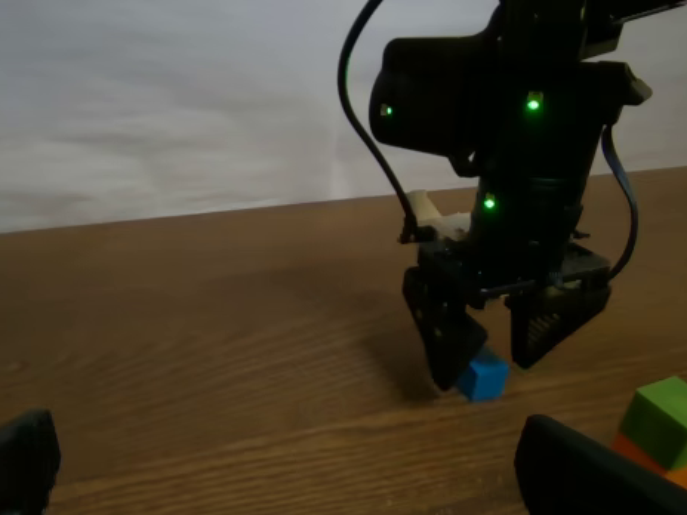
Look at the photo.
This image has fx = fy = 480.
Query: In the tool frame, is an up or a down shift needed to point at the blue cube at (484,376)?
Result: For pointing at the blue cube at (484,376), the required vertical shift in the gripper frame is down.
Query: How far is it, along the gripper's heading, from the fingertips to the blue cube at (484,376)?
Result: Estimated 20.4 cm.
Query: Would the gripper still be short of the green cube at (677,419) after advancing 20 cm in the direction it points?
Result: No
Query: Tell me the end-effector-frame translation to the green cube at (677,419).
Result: It's 17.8 cm right, 8.4 cm down and 9.8 cm forward in the gripper's frame.
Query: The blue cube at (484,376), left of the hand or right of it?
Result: For the blue cube at (484,376), it's right.
